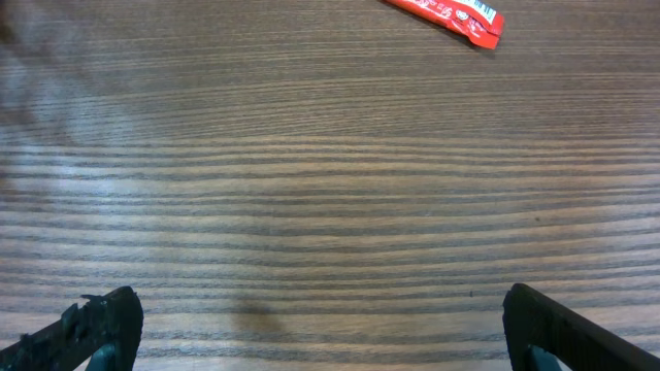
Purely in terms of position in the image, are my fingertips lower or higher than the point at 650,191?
lower

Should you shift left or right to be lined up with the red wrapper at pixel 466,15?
right

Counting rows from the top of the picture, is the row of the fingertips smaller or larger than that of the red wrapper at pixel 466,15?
larger

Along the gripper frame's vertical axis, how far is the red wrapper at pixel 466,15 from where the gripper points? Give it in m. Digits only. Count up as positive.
0.076

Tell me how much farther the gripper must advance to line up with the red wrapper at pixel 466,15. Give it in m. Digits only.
0.160

